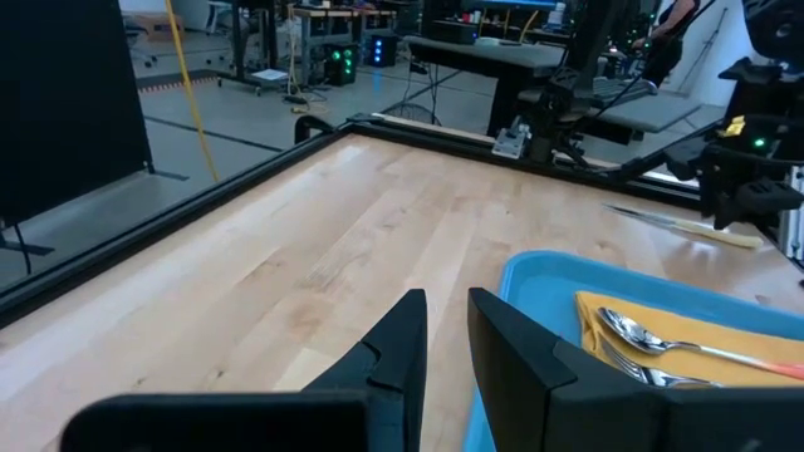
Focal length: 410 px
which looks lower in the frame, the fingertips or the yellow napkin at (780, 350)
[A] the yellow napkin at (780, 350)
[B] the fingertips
A

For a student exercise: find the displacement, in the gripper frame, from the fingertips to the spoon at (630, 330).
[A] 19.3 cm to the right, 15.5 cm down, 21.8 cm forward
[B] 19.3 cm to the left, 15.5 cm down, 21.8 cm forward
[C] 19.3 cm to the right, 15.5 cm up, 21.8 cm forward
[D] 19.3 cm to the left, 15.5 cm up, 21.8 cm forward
A

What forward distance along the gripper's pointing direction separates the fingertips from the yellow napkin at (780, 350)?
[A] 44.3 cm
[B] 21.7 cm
B

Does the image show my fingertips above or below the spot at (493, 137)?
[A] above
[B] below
B

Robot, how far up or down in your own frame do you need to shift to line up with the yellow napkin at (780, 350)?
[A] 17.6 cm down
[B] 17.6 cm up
A

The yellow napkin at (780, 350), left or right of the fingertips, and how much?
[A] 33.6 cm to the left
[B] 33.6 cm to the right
B

